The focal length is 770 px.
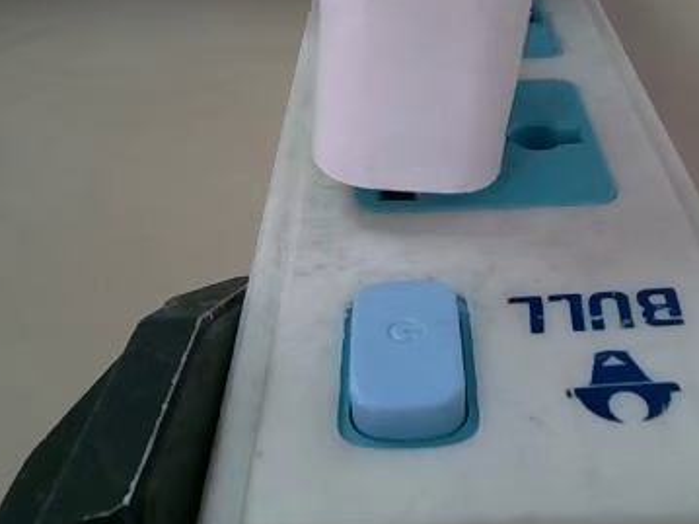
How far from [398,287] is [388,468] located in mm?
19

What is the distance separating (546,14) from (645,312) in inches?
2.93

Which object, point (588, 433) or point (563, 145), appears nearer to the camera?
point (588, 433)

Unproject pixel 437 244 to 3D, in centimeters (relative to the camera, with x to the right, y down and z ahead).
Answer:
(1.0, -0.2, 8.7)

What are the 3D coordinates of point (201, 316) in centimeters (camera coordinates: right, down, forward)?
(-1.5, 0.6, 8.2)

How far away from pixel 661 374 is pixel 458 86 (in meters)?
0.036

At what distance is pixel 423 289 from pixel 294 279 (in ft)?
0.051

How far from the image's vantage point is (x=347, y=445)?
7.0 cm

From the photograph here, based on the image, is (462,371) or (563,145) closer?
(462,371)

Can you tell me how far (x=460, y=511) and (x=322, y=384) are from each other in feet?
0.059

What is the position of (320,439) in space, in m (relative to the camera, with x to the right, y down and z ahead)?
(-0.002, 0.016, 0.070)

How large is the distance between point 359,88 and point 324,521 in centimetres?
4.4

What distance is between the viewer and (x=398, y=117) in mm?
83

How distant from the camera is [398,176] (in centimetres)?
8.7

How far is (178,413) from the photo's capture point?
2.71 inches

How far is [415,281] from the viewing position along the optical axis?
84mm

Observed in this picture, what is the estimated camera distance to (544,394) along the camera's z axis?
0.072m

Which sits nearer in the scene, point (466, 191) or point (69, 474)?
point (69, 474)

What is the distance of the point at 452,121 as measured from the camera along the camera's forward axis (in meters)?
0.084

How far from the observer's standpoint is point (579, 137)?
0.103 m

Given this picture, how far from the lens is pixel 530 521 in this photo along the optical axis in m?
0.064
